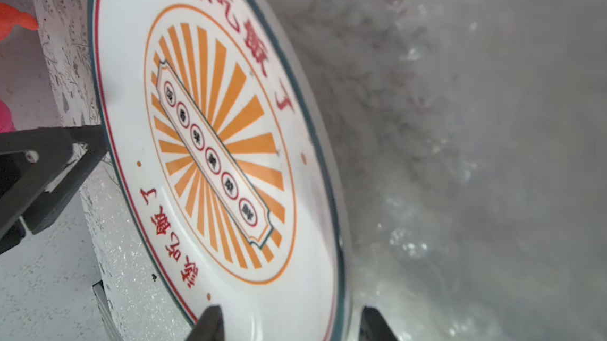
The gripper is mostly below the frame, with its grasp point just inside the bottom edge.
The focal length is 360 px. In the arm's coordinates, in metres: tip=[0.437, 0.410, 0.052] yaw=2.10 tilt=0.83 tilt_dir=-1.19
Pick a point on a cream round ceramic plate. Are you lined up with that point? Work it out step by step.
Cream round ceramic plate: at (211, 116)
Where the gripper would land if it went straight down: (330, 298)
Error right in the picture ≈ -0.069 m
Error up in the picture ≈ 0.035 m
Picture right, in the arm's axes = (cos(yaw), sin(yaw)) = (cos(2.10), sin(2.10)) = (-0.505, 0.863)
Picture up, in the arm's axes = (-sin(yaw), cos(yaw)) = (-0.863, -0.505)
Move = error right × picture right + error up × picture up = -0.069 × (-0.505, 0.863) + 0.035 × (-0.863, -0.505) = (0.005, -0.077) m
New position = tip + move = (0.437, 0.410) + (0.005, -0.077) = (0.442, 0.333) m
Distance to move = √(0.005² + (-0.077)²) = 0.077 m
Lined up (within 0.02 m)? 0.077 ≥ 0.02, so no
